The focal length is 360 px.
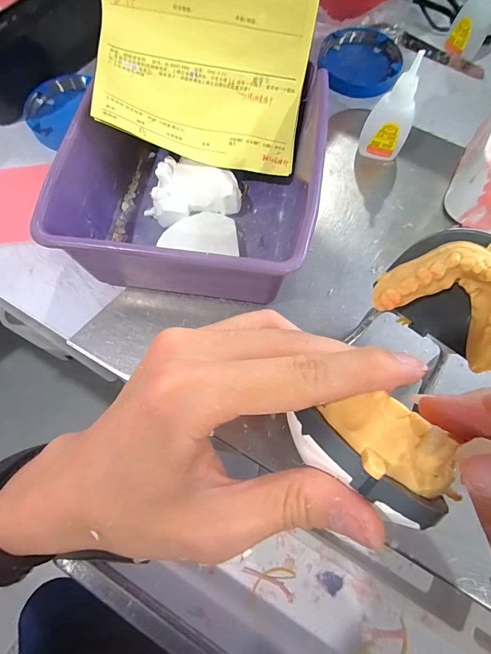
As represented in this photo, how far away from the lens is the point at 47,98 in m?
0.331

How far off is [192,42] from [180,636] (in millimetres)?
439

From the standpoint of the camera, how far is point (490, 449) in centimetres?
10.6

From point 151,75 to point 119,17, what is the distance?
40mm

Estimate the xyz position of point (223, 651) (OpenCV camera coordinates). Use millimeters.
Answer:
(-18, 272, 304)

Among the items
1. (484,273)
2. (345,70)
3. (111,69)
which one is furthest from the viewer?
(345,70)

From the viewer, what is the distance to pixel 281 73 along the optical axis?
0.270 meters

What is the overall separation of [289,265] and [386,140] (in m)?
0.180

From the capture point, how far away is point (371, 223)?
0.291m

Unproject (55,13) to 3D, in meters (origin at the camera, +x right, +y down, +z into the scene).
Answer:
(-0.161, -0.265, 0.306)

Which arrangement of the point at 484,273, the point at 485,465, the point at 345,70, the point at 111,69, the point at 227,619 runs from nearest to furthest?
1. the point at 485,465
2. the point at 484,273
3. the point at 111,69
4. the point at 227,619
5. the point at 345,70

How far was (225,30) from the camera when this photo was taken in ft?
0.860

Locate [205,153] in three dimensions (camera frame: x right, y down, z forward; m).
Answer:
(-0.031, -0.132, 0.277)

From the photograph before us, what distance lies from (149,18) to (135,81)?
0.141 ft

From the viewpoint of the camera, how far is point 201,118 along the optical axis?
275 millimetres

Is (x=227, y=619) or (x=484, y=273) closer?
(x=484, y=273)

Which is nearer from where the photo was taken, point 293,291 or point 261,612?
point 293,291

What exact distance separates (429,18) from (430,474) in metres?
0.479

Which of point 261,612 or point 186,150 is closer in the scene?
point 186,150

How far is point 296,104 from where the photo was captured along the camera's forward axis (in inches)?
10.94

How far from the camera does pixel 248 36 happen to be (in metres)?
0.264

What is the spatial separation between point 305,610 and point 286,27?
0.481 metres

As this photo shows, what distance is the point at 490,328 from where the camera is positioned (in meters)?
0.174
